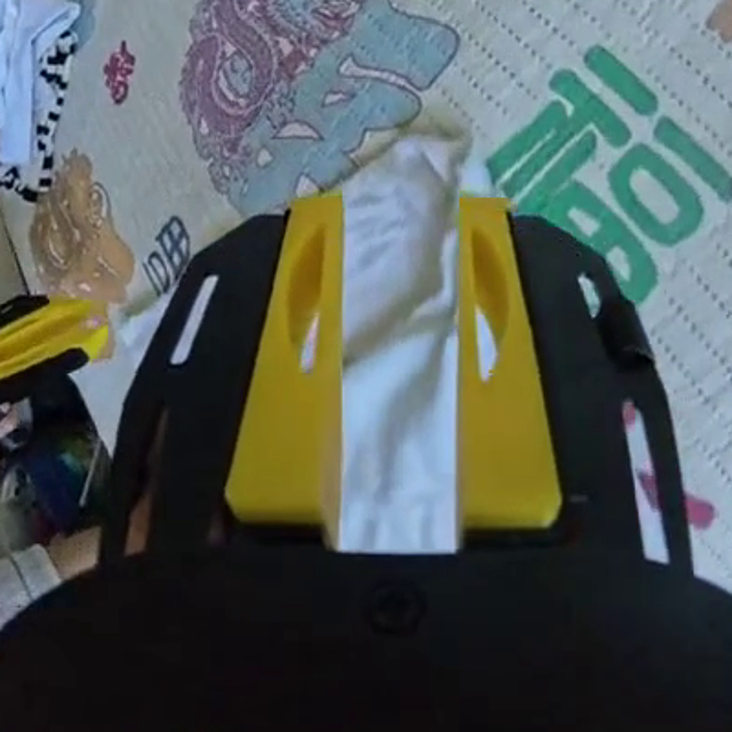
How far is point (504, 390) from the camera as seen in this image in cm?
7.7

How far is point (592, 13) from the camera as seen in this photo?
137 mm

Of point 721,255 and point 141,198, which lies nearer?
point 721,255

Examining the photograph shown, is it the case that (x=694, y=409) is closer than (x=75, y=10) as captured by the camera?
Yes

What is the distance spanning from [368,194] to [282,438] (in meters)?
0.158

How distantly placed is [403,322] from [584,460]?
0.505 feet

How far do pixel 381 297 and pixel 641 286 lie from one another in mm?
107

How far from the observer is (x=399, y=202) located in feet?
0.663

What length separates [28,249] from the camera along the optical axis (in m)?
0.420

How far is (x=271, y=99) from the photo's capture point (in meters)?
0.223

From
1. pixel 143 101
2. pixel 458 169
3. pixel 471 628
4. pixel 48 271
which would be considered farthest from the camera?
pixel 48 271

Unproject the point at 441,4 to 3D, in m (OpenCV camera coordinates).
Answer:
(0.029, -0.138, 0.164)

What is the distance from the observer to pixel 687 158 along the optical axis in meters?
0.137

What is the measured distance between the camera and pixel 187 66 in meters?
0.250

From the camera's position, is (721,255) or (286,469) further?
(721,255)

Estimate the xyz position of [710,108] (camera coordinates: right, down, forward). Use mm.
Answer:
(113, -76, 127)

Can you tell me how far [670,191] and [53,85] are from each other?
0.437 meters

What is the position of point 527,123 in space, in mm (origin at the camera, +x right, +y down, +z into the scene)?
(58, -85, 163)

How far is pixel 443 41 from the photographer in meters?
0.169

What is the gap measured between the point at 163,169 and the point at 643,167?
0.265 metres

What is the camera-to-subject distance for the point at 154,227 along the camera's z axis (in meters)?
0.305

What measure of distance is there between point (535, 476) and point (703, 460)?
0.141 m

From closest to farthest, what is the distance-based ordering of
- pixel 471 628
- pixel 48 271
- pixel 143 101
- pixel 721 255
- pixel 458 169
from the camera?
pixel 471 628 → pixel 721 255 → pixel 458 169 → pixel 143 101 → pixel 48 271
